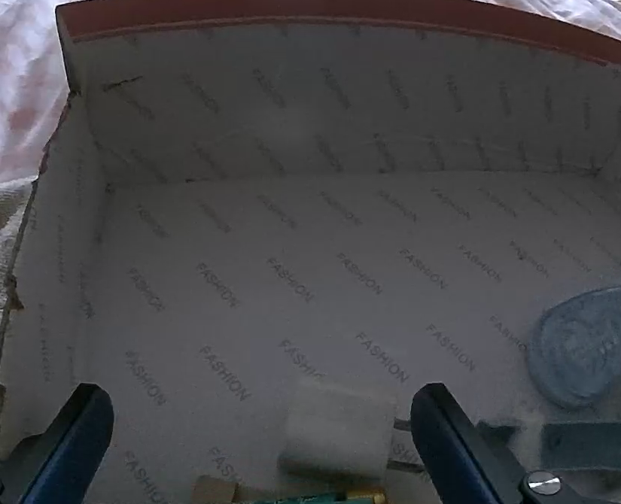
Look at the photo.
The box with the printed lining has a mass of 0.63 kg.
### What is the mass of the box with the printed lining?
0.63 kg

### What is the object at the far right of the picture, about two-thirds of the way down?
A rounded, flat blue-grey object, possibly a bar of soap

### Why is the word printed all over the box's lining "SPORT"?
It isn't; the printed word is "FASHION".

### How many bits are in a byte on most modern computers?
Eight

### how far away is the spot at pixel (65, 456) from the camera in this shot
78 mm

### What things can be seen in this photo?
An open box, a pale block, a round blue object, a charger-like plug, a battery-like item, gripper fingers and some fabric

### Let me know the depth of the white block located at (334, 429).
112 mm

